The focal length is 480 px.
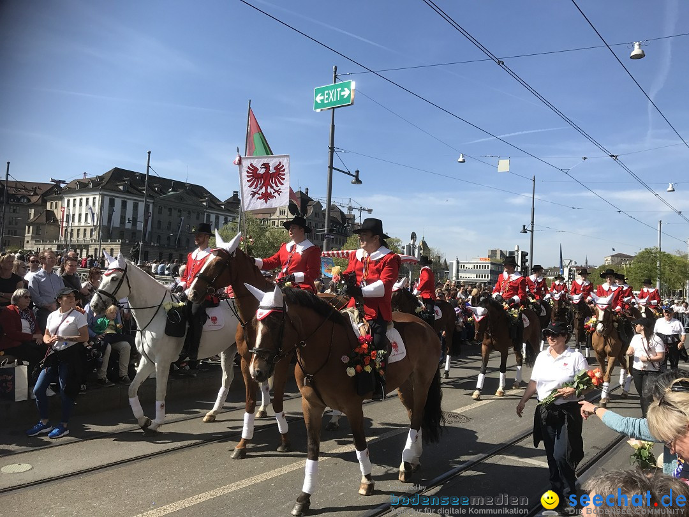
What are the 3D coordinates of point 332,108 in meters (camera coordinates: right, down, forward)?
(-0.35, -4.27, 13.58)

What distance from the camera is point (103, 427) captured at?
24.1 ft

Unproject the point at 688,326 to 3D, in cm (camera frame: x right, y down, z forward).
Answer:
(2216, 438, 3080)

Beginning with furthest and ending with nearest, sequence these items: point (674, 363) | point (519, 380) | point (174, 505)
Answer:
1. point (674, 363)
2. point (519, 380)
3. point (174, 505)

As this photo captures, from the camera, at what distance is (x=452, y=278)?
26359 millimetres

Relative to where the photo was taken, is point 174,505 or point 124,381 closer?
point 174,505

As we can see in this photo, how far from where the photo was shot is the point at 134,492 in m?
5.13

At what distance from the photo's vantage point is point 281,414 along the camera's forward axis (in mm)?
6727

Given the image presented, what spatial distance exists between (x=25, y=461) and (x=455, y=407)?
701cm

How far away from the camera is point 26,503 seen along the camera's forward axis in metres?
4.81

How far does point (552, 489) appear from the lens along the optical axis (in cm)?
520

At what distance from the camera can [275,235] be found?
226ft

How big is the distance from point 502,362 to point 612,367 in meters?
2.45

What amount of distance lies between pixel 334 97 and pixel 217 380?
826 cm

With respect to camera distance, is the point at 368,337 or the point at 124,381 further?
the point at 124,381

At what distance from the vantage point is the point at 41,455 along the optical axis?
612 centimetres

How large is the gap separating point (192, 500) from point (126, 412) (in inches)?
159

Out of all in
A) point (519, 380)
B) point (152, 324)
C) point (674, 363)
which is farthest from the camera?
point (674, 363)

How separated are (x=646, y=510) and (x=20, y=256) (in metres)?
13.8

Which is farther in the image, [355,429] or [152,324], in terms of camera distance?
[152,324]

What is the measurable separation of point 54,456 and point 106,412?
2170 mm

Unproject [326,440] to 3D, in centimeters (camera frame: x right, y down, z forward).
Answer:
(-27, 274, 721)

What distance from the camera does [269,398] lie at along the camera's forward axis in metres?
8.51
